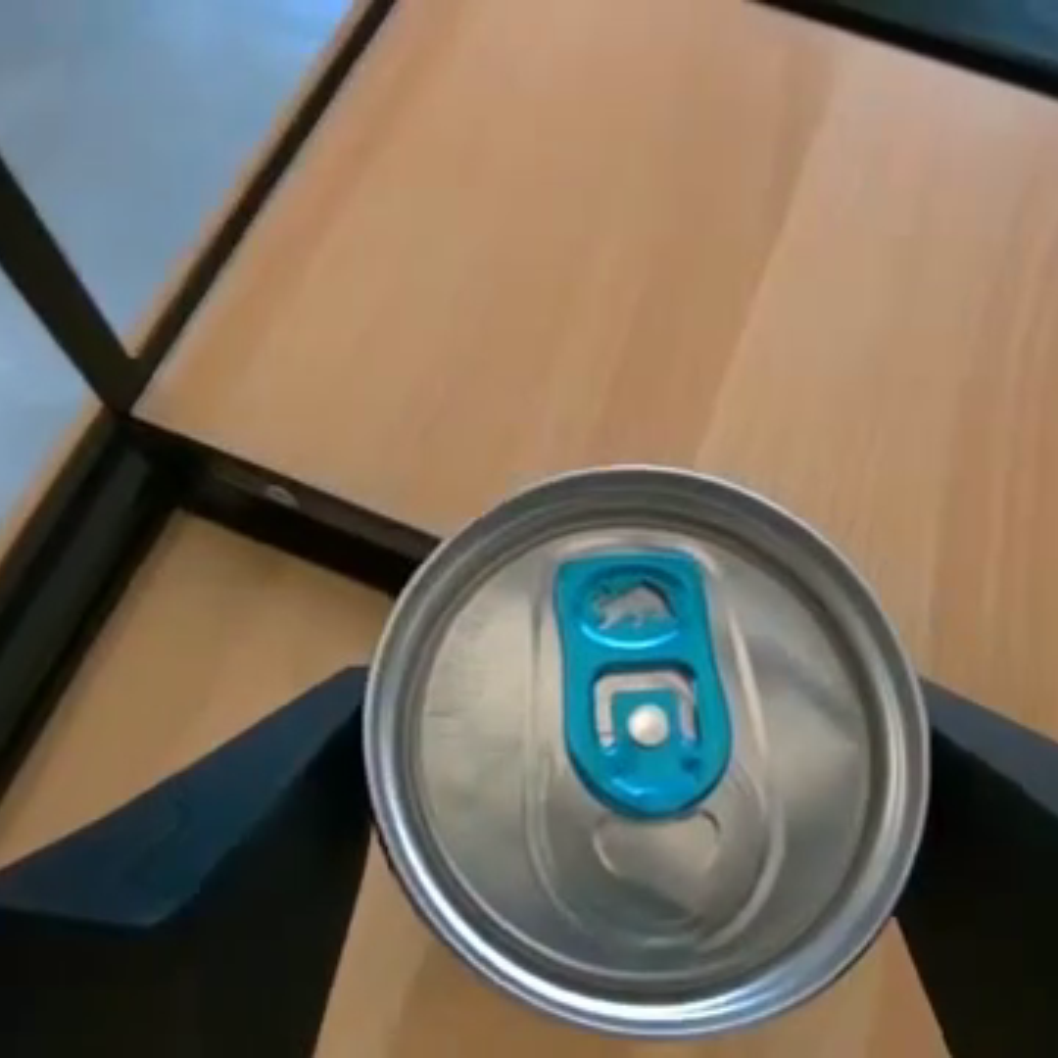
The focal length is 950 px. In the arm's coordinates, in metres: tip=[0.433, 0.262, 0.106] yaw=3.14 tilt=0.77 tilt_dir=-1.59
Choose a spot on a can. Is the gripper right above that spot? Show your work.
Can: at (648, 750)
Where the gripper would land: (602, 704)
Gap right in the image ≈ 0.002 m
Gap up in the image ≈ -0.010 m
Image right, in the arm's axes = (cos(yaw), sin(yaw)) = (cos(3.14), sin(3.14)) = (-1.000, 0.002)
Image up, in the arm's axes = (-sin(yaw), cos(yaw)) = (-0.002, -1.000)
Move = gap right × image right + gap up × image up = 0.002 × (-1.000, 0.002) + (-0.010) × (-0.002, -1.000) = (-0.002, 0.010) m
New position = tip + move = (0.433, 0.262) + (-0.002, 0.010) = (0.431, 0.272) m
Distance to move = √((-0.002)² + 0.010²) = 0.010 m
Lined up (within 0.02 m)? 0.010 < 0.02, so yes
